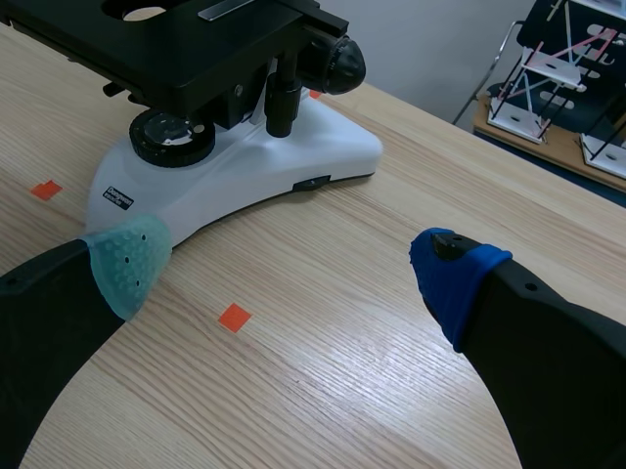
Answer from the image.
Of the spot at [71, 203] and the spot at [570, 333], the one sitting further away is the spot at [71, 203].
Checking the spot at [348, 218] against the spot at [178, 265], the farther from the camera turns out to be the spot at [348, 218].
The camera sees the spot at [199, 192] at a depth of 30 cm.
